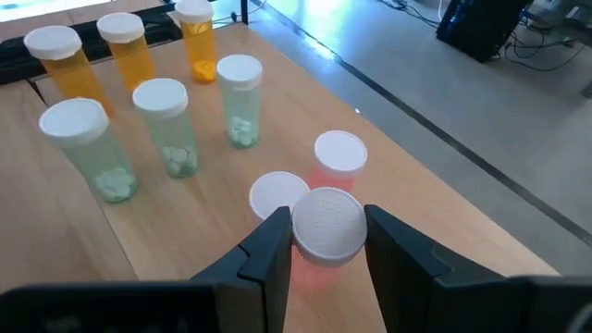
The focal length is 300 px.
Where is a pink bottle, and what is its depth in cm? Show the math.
Location: (339, 148)
Endpoints: (315, 156), (363, 168)
Apparent size = sqrt((363 - 315)^2 + (168 - 156)^2) = 49 px
Physical size ≈ 2.3 cm
Depth = focal length * physical size / apparent size = 300 * 2.3 / 49 = 14.1 cm
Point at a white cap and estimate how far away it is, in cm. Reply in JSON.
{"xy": [52, 42], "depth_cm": 17.4}
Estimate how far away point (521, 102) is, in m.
2.061
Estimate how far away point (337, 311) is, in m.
0.158
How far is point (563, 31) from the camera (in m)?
2.278
